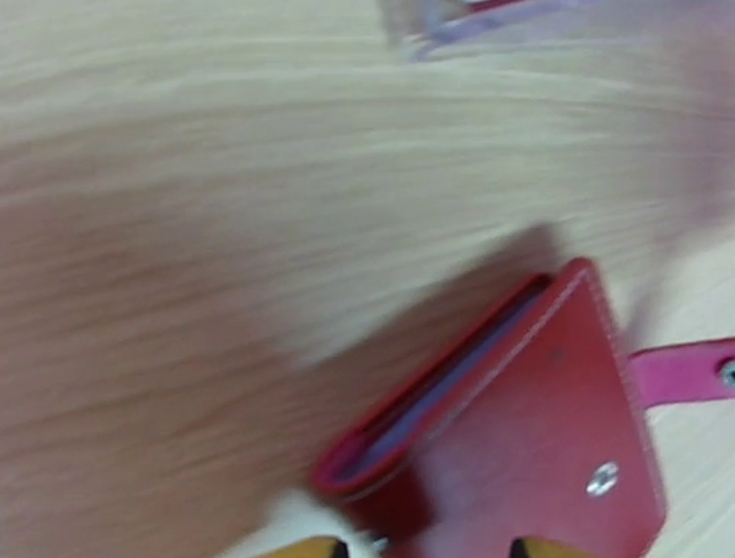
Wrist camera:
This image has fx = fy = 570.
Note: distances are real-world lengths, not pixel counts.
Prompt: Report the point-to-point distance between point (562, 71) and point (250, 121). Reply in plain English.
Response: Somewhere around 82mm.

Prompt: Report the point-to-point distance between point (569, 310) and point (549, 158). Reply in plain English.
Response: Somewhere around 39mm.

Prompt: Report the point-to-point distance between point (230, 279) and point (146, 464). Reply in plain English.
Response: Somewhere around 37mm.

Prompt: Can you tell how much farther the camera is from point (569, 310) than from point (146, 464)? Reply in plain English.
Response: Around 25mm deeper.

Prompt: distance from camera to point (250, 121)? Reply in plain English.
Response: It's about 95mm away.

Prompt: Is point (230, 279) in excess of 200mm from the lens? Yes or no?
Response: no

